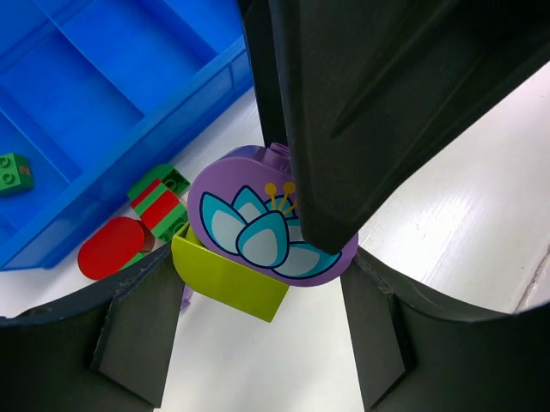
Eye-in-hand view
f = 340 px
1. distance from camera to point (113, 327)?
Approx. 0.082 meters
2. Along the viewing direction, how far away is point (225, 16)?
Approx. 0.358 meters
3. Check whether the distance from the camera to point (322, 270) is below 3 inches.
No
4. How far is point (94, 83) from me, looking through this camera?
Approx. 0.341 meters
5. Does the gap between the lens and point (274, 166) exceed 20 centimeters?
No
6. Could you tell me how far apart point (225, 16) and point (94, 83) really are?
Approx. 0.154 meters
